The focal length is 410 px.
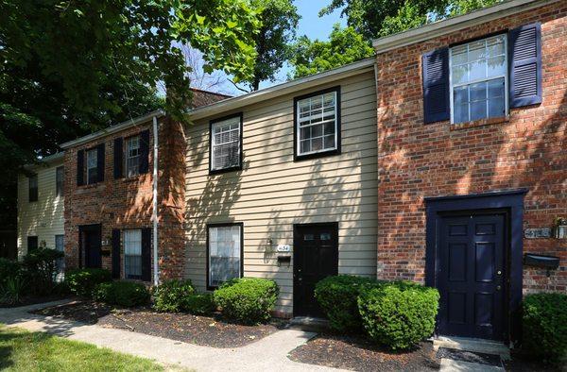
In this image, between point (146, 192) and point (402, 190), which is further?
point (146, 192)

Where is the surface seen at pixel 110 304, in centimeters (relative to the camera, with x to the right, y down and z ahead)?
(-512, 350, 1202)

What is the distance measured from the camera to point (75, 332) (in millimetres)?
8945

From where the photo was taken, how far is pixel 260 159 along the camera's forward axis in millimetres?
10344

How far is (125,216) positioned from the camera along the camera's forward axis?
13.2 metres

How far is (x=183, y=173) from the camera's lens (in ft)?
39.9

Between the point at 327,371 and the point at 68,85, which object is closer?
the point at 327,371

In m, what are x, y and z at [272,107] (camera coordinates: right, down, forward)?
(-0.27, -1.98, 10.18)

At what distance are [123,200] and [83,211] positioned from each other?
269 centimetres

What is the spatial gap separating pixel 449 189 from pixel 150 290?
898cm

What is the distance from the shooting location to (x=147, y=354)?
712cm

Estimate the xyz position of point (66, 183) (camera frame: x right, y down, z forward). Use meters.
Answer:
(-8.59, -0.09, 16.11)

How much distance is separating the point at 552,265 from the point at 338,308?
342 centimetres

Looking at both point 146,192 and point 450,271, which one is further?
point 146,192

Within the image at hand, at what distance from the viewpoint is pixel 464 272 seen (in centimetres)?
689

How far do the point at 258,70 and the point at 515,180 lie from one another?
20.1m

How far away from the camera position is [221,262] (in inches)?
433

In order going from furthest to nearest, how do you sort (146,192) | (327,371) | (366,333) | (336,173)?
(146,192) > (336,173) > (366,333) > (327,371)

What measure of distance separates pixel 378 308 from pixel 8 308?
453 inches

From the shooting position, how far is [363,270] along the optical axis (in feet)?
27.1

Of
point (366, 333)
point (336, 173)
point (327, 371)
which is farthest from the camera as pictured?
point (336, 173)

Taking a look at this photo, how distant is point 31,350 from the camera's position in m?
7.28

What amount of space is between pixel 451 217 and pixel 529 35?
10.4ft
